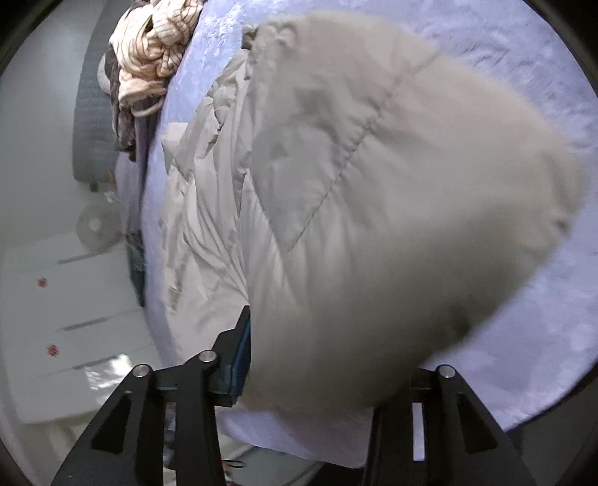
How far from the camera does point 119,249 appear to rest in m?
1.798

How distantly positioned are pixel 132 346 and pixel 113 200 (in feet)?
4.244

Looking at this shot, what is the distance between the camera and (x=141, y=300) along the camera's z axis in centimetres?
95.7

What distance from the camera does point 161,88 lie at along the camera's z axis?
43.7 cm

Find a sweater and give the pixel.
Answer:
(149, 49)

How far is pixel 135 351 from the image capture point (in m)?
1.539

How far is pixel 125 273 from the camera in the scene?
69.41 inches

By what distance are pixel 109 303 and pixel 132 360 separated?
0.570 metres

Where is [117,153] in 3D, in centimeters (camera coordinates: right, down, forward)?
(-137.3, -76.8, 126.2)

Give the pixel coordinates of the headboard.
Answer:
(89, 131)

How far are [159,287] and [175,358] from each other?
0.914 feet

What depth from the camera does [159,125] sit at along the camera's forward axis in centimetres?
51.5

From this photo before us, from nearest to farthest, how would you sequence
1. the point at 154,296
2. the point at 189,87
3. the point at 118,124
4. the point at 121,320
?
1. the point at 189,87
2. the point at 118,124
3. the point at 154,296
4. the point at 121,320

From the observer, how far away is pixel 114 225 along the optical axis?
173.7cm

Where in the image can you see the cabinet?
(63, 299)

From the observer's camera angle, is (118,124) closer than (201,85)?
No

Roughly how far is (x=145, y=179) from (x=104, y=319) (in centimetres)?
169.3

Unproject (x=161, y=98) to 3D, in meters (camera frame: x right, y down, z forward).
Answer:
(-0.382, -0.445, 0.469)

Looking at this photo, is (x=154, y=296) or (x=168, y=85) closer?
(x=168, y=85)

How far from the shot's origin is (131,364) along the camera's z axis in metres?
1.454
